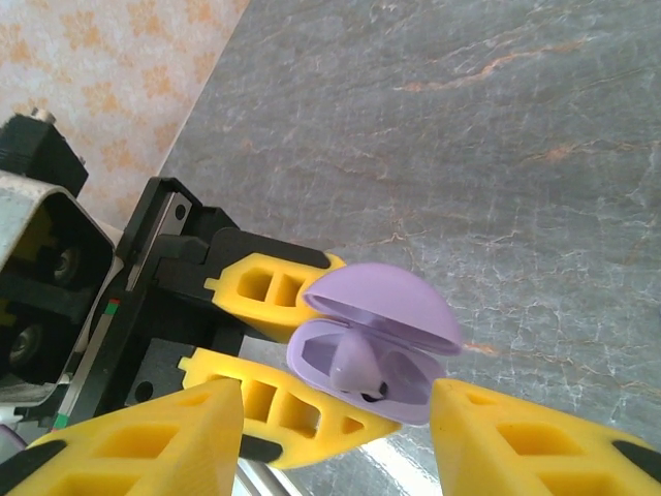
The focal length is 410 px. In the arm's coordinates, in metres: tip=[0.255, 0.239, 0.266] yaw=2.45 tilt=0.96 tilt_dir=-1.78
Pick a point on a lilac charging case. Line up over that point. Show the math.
Lilac charging case: pixel (398, 312)
Spot straight below the gripper: (383, 396)
Gap right in the image ~ 0.011 m
Gap up in the image ~ 0.021 m
Image right, in the arm's axes = (cos(yaw), sin(yaw)) = (cos(2.45), sin(2.45)) = (-0.770, 0.638)
Image up, in the arm's axes = (-sin(yaw), cos(yaw)) = (-0.638, -0.770)
Move = gap right * image right + gap up * image up = 0.011 * (-0.770, 0.638) + 0.021 * (-0.638, -0.770) = (-0.022, -0.009) m
Target = tip + move = (0.255, 0.239) + (-0.022, -0.009) = (0.233, 0.230) m
Length of the move = sqrt((-0.022)**2 + (-0.009)**2) = 0.024 m
Lined up already (within 0.02 m)? 0.024 >= 0.02, so no
